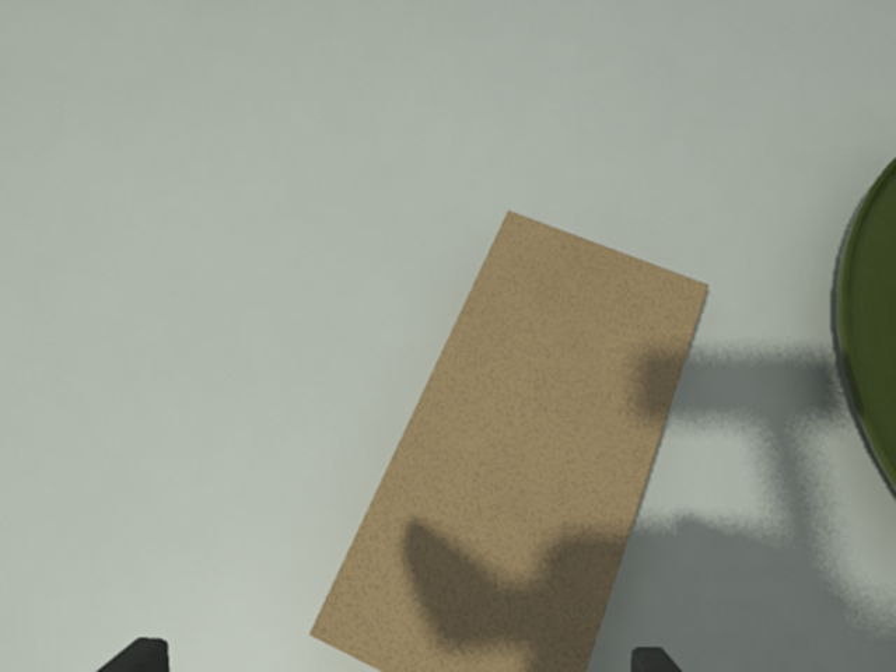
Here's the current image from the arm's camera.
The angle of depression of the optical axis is 69 degrees.
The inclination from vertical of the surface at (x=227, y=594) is 90 degrees.
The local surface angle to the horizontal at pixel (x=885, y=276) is 15 degrees.
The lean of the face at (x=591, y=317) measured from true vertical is 90 degrees.
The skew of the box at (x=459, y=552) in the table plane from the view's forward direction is 24 degrees.
